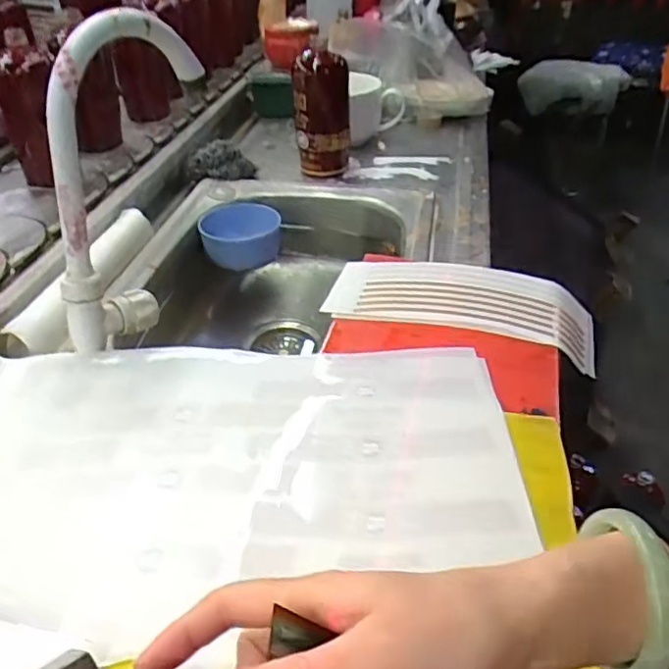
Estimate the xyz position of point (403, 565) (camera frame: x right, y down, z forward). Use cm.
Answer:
(4.5, 15.1, 40.0)

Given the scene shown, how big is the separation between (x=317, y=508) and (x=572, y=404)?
3.635ft

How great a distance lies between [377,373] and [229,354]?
0.460ft

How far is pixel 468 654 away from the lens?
8.54 inches

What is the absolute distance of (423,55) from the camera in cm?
112.6

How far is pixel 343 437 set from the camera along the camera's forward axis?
1.581 feet

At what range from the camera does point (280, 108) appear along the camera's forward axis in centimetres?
115.4

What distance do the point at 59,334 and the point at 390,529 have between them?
355mm

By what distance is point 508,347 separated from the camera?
1.910 ft

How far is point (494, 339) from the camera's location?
59.1 centimetres

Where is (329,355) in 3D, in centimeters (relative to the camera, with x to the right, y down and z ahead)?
(-0.5, 2.0, 56.6)

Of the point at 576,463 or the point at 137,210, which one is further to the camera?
the point at 576,463

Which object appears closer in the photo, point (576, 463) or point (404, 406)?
point (404, 406)

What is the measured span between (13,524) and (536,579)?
36.2 cm

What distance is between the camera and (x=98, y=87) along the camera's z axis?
0.880 metres

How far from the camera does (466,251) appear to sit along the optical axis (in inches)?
29.67

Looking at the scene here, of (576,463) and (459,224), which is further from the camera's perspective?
(576,463)

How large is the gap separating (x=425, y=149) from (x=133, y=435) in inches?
28.21

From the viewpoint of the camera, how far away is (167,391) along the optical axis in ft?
1.745

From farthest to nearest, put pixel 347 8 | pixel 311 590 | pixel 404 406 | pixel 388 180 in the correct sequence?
pixel 347 8 → pixel 388 180 → pixel 404 406 → pixel 311 590

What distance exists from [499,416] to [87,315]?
14.25 inches

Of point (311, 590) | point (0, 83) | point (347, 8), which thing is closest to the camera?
point (311, 590)

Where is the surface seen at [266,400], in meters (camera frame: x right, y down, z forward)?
(-0.059, 0.057, 0.524)
